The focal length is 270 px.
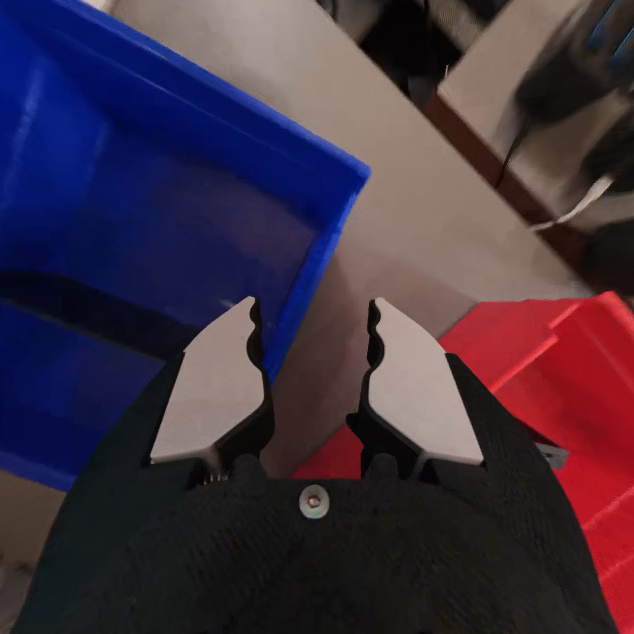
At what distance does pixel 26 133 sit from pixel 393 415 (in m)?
0.26

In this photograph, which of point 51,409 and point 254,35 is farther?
point 51,409

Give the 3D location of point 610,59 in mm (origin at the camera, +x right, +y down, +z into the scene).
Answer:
(189, -166, 171)

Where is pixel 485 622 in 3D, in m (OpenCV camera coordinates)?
(0.024, 0.043, 0.037)

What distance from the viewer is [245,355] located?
3.56 inches

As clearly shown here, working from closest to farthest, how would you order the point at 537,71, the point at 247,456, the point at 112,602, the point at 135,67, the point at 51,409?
1. the point at 112,602
2. the point at 247,456
3. the point at 135,67
4. the point at 537,71
5. the point at 51,409

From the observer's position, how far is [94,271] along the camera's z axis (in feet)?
0.74

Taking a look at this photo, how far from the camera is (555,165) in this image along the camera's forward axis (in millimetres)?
229

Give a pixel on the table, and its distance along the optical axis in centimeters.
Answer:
(394, 240), 23.5 centimeters

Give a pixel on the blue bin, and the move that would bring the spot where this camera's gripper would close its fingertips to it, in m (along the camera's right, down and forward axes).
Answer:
(154, 205), offset (-0.133, -0.084, 0.075)

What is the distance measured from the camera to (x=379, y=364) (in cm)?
9.1

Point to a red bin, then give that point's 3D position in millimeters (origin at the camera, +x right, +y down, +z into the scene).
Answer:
(548, 394), at (228, 77, 262)

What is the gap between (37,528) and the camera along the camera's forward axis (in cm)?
26.7

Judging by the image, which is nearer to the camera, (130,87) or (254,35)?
(130,87)

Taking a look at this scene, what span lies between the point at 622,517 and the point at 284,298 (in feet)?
1.10

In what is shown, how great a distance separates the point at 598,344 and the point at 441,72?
30.2 centimetres

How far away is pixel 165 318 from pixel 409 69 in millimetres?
352

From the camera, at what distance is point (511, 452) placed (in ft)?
0.20

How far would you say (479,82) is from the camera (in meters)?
0.22

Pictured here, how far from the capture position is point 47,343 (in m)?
0.23
